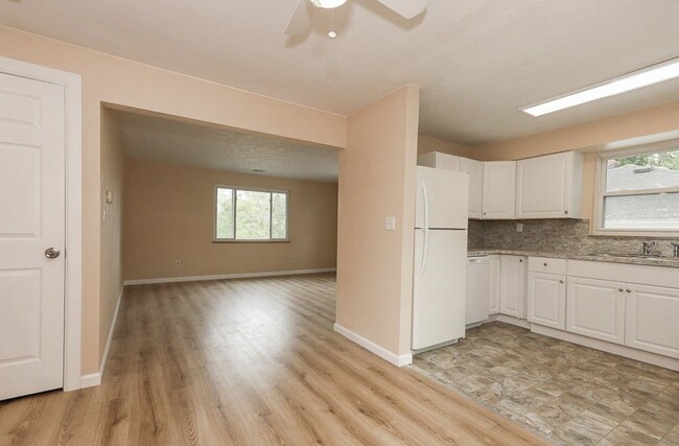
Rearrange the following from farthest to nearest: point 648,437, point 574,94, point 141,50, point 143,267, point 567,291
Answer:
point 143,267 → point 567,291 → point 574,94 → point 141,50 → point 648,437

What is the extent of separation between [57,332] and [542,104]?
4.32 m

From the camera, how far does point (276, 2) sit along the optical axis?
166 cm

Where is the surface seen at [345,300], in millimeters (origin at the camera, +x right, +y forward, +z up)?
(64, 3377, -862)

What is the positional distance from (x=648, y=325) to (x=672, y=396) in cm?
73

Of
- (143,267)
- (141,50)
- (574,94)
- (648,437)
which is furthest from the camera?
(143,267)

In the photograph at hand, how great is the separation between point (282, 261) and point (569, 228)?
583 centimetres

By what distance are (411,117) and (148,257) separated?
584cm

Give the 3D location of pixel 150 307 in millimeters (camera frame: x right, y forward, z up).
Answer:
(-2718, 4367, -1220)

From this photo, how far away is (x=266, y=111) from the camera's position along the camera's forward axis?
9.47 ft

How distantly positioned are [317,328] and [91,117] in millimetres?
2875

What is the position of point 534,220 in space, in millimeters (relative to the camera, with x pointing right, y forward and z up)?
(2617, 4070, 28)

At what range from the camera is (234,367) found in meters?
2.54

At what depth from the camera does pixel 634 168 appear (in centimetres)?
338

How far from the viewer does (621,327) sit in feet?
9.43

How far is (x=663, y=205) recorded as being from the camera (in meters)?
3.14

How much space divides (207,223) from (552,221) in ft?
20.6

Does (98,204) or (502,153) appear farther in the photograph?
(502,153)

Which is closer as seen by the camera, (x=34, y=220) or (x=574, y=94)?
(x=34, y=220)

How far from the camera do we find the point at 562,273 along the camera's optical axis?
10.8ft

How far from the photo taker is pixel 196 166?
21.0 feet

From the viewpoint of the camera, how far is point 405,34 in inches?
75.5

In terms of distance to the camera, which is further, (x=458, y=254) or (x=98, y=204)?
(x=458, y=254)
